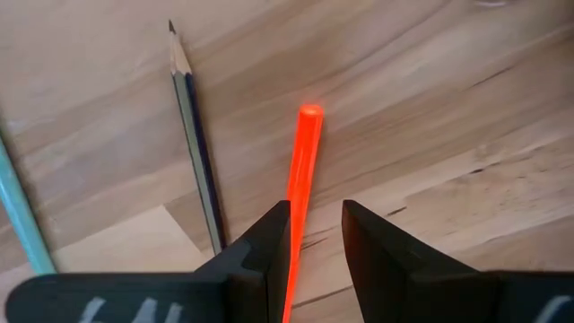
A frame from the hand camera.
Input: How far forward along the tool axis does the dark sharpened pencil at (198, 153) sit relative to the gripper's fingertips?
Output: Close to 1.6 centimeters.
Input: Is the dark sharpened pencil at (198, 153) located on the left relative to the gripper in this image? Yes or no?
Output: yes
